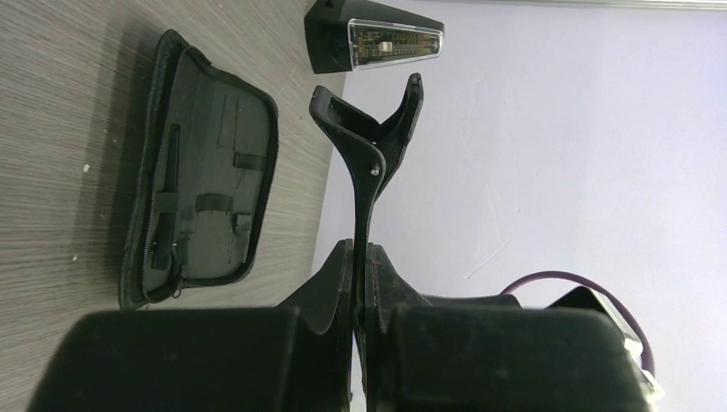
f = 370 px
Input: Estimate the camera's range to pixel 336,65. Round it. Tell me briefly.
Output: 23 inches from the camera.
Input: the depth at pixel 632,180? Round it. Tell me briefly.
Output: Around 27 inches.
Input: How far back from the lens is pixel 638,227? Round it. Tell me briefly.
Output: Close to 26 inches.
Input: dist pixel 39,64 to pixel 336,65? Round it. Tell me briefly.
Output: Straight line: 17 inches.
